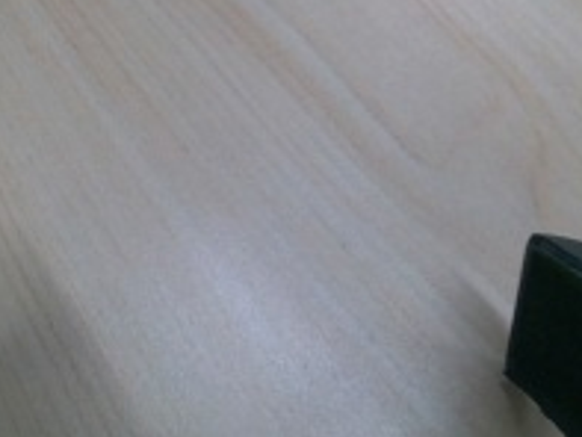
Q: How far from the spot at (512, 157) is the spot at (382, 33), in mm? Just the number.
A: 37
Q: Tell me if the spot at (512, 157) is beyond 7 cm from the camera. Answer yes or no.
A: Yes.
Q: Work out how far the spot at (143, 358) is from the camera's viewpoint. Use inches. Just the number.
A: 3.9
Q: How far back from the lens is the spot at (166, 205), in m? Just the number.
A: 0.112
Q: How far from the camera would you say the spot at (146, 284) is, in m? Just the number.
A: 0.104
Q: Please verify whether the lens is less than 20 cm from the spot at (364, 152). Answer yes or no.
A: Yes.
